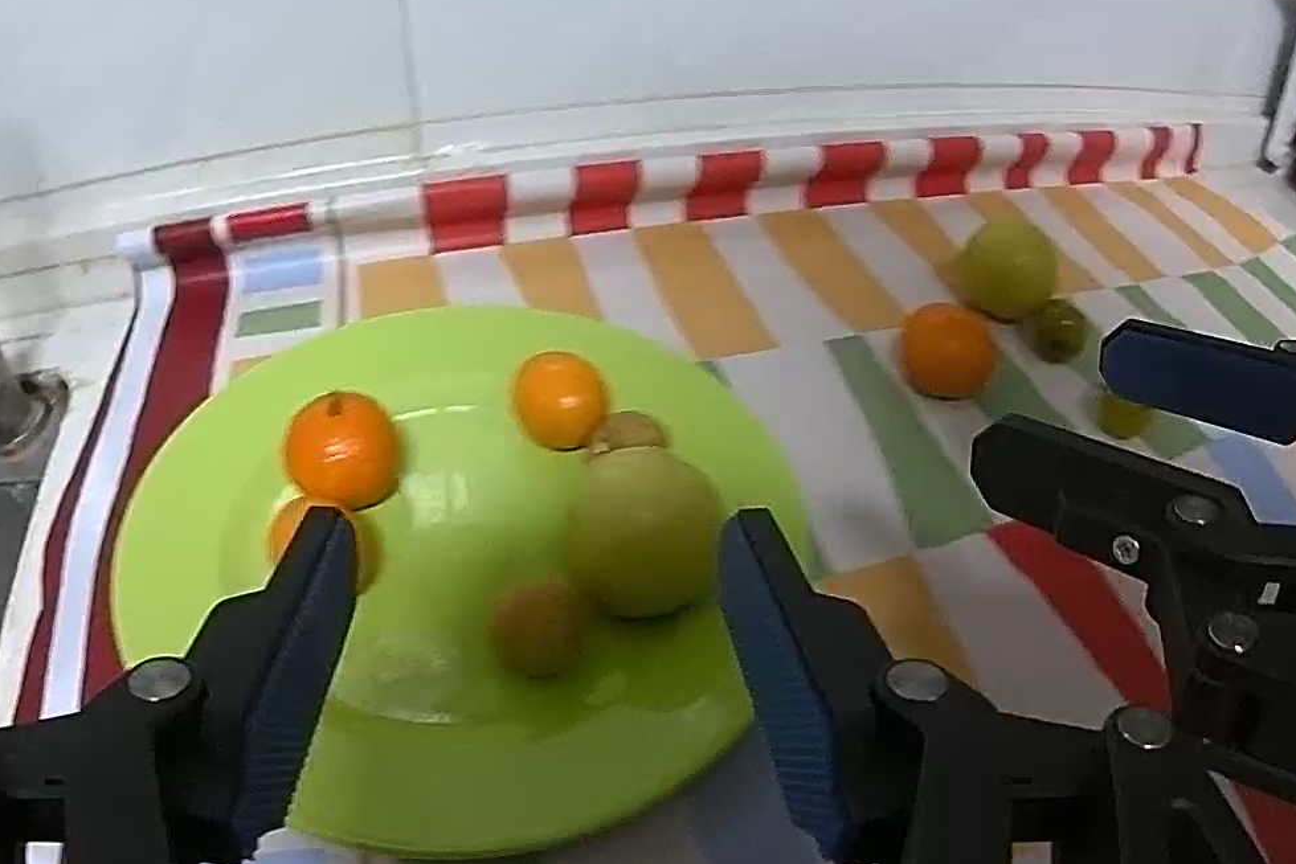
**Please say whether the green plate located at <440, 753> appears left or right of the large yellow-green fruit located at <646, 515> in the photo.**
left

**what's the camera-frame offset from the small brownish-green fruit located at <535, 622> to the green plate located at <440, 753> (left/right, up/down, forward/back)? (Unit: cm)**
left 2.5 centimetres, down 3.2 centimetres, back 1.8 centimetres

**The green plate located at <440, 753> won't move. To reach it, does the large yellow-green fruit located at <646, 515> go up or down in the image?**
down

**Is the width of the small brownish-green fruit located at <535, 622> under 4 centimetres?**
yep

